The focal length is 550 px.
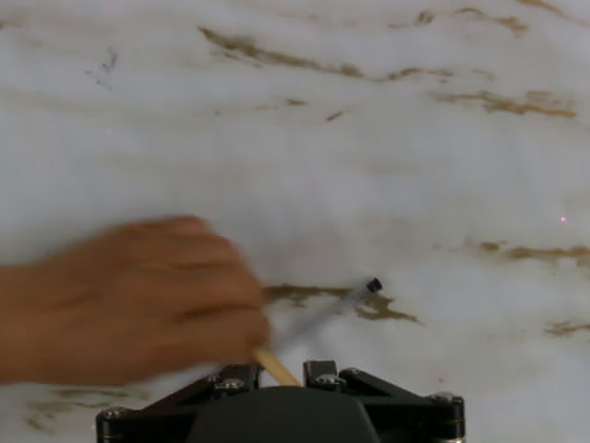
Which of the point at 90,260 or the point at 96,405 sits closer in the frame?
the point at 90,260

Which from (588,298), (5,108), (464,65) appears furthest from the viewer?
(588,298)

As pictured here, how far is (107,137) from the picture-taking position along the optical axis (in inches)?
12.52

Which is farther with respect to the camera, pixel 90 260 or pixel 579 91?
pixel 579 91

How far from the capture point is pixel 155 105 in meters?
0.319

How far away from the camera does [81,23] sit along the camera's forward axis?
31.1 cm

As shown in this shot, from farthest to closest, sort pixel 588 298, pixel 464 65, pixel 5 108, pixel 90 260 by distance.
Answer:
pixel 588 298 > pixel 464 65 > pixel 5 108 > pixel 90 260

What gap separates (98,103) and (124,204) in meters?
0.059

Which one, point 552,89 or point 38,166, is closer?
point 38,166

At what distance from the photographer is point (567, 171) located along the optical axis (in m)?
0.347

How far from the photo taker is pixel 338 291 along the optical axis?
0.340 meters

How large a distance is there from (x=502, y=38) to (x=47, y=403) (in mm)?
346

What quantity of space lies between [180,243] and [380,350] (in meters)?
0.150

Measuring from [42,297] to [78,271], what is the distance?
0.019 m

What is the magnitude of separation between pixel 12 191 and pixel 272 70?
164 millimetres

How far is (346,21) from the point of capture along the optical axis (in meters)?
0.325

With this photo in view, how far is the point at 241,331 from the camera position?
0.844 ft

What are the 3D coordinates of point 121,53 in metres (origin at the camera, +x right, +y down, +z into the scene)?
(-0.098, -0.095, 0.315)

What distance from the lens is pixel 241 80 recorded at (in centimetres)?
32.3

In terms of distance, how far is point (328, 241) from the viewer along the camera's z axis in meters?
0.336

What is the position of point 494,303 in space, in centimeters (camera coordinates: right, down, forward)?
(12.5, 5.1, 35.0)

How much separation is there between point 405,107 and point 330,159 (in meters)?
0.054

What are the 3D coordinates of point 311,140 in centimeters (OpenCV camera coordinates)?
(1.0, -4.8, 33.0)
